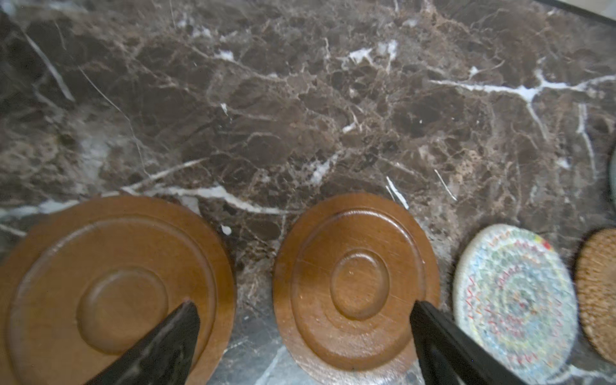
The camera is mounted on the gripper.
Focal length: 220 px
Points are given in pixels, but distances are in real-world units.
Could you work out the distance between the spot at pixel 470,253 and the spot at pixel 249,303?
approx. 15.4 cm
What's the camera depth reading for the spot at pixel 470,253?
approx. 15.4 cm
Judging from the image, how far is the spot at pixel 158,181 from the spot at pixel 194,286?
approx. 6.1 cm
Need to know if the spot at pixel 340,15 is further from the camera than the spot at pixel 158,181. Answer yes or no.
yes
